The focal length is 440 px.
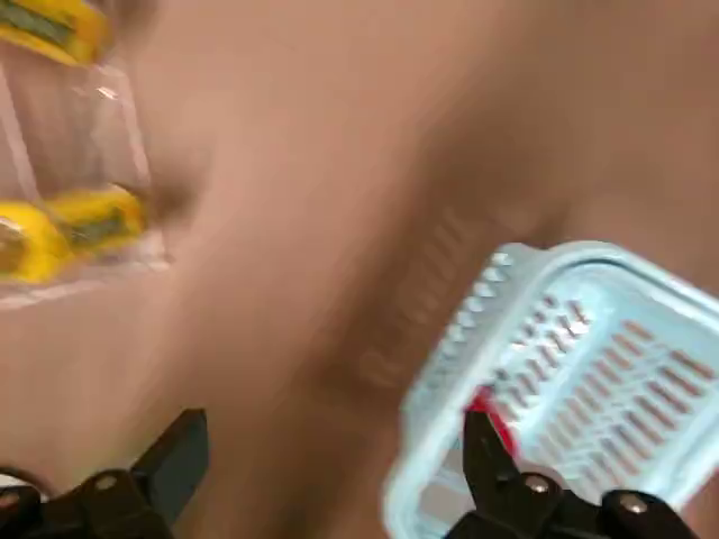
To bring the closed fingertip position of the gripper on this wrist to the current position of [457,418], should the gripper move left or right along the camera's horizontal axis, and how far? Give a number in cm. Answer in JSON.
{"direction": "right", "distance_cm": 8.8}

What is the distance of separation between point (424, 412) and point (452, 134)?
0.989 feet

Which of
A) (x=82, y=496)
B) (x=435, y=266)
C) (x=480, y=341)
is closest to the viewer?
(x=82, y=496)

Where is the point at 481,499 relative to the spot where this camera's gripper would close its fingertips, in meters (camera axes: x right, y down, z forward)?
(0.040, 0.009, -0.041)

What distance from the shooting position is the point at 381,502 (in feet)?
1.97

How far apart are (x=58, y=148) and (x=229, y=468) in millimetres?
442

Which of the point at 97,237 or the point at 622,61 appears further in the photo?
the point at 622,61

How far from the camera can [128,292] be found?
0.51 m

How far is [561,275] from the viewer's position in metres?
0.34

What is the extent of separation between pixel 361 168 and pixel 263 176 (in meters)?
0.11

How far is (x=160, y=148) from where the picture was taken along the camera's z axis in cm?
46.9

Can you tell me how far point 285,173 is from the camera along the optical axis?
1.568ft

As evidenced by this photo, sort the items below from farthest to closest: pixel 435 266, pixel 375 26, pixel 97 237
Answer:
1. pixel 435 266
2. pixel 375 26
3. pixel 97 237

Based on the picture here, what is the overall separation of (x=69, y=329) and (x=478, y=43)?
1.872 feet

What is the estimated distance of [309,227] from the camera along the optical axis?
49.4 centimetres

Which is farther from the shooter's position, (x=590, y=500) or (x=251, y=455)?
(x=251, y=455)

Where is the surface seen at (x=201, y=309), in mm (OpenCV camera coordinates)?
(-191, 40, 520)

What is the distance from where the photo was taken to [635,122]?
46.6 centimetres

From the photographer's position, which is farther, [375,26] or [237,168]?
[237,168]

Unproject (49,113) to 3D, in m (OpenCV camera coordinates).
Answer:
(-0.331, -0.172, 0.458)

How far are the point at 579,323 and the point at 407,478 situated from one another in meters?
0.30

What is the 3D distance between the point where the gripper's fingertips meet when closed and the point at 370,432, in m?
0.44

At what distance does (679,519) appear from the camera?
83 millimetres

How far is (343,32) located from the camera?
440 mm

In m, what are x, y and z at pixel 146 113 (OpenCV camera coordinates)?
(-0.228, -0.172, 0.459)

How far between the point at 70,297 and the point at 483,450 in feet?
1.81

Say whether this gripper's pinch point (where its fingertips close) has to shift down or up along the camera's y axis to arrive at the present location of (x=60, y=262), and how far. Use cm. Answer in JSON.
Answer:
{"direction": "up", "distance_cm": 6.1}
